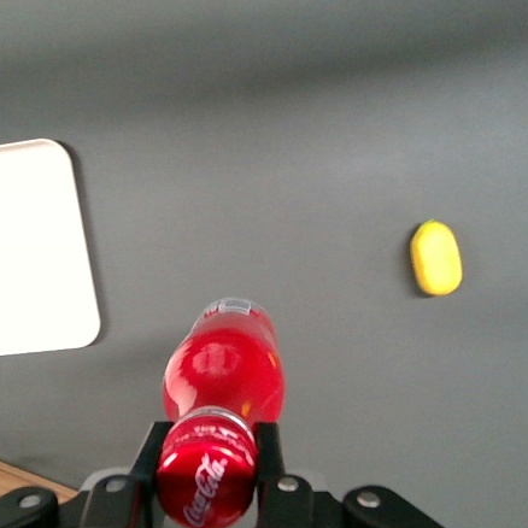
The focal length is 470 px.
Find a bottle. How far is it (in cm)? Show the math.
Position in the image: (224, 380)
Endpoints: (166, 410), (278, 418)
Apparent span = sqrt((278 - 166)^2 + (418 - 410)^2) = 112 px
Real span: about 4.1 cm
Distance = focal length * real span / apparent span = 470 * 4.1 / 112 = 17.2 cm
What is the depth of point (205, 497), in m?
0.118
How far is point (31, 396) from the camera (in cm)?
63.0
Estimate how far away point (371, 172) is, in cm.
55.4
